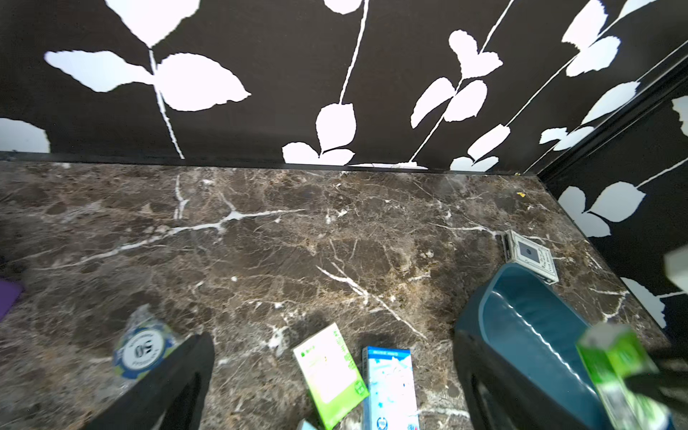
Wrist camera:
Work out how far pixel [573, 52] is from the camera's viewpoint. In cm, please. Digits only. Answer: 39.9
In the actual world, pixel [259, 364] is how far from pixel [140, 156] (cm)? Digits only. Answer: 32.3
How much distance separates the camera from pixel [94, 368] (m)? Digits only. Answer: 0.217
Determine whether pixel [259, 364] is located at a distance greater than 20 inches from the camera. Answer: No.
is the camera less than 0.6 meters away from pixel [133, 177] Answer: Yes.
